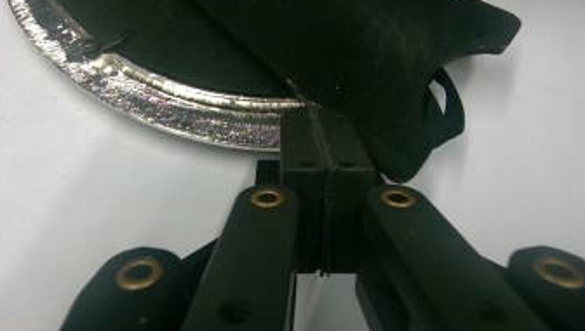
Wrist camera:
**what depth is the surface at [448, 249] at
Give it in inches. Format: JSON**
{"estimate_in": 2.3}

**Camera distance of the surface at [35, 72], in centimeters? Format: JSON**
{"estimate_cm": 12.4}

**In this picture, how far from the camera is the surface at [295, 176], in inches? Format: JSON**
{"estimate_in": 2.9}

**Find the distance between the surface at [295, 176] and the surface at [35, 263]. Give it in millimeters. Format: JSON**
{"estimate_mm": 76}

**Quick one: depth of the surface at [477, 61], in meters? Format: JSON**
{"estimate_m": 0.131}

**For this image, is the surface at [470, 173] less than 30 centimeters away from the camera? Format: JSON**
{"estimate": true}

